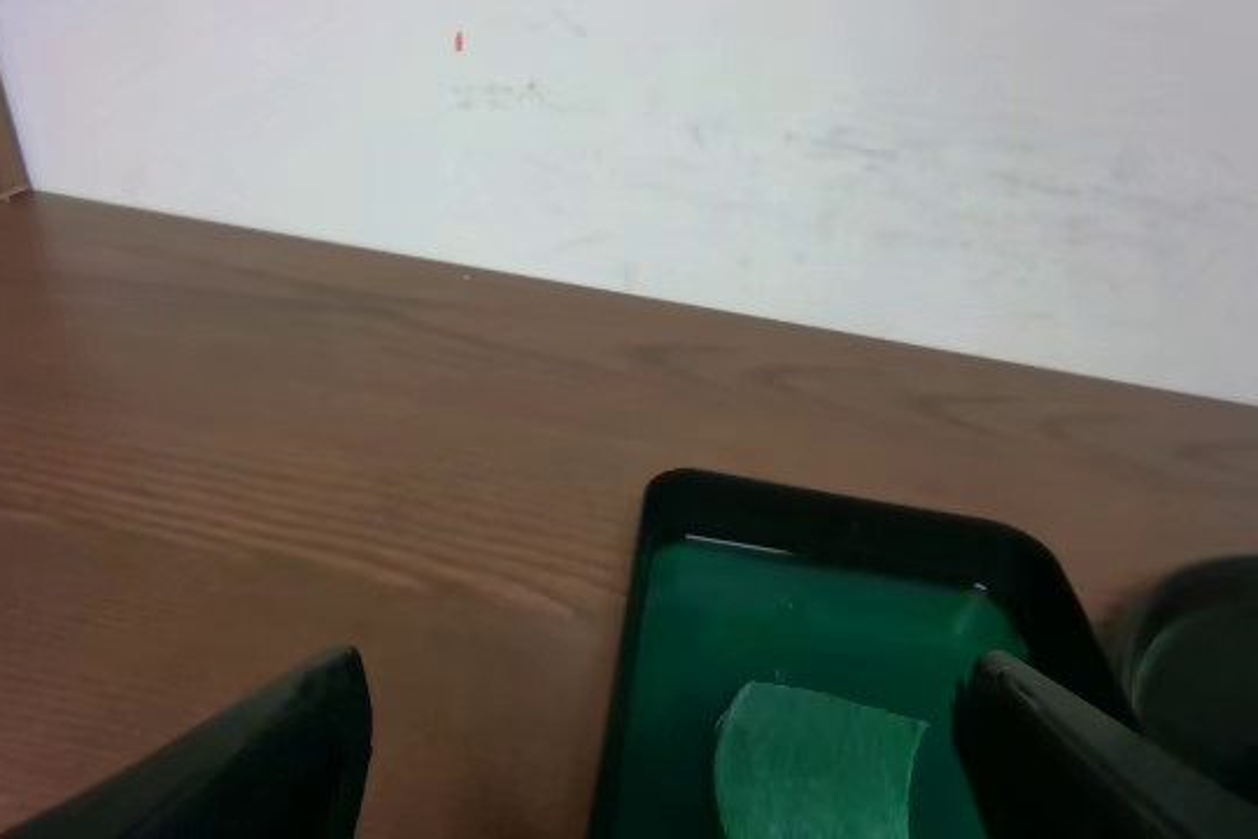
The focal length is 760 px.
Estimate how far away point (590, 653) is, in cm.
30.5
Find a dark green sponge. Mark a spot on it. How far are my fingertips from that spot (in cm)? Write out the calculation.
Where the fingertips would meet: pixel (658, 688), depth ≈ 9.5 cm
Dark green sponge: pixel (814, 753), depth ≈ 24.6 cm
Ahead = object depth - fingertip depth = 24.6 - 9.5 = 15.1 cm
Right of the fingertips ≈ 4.9 cm
Down from the fingertips ≈ 7.5 cm
Straight-line distance = √(ahead² + right² + down²) = √(15.1² + 4.9² + 7.5²) = 17.6 cm
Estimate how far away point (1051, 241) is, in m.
0.57
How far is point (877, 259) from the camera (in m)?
0.58
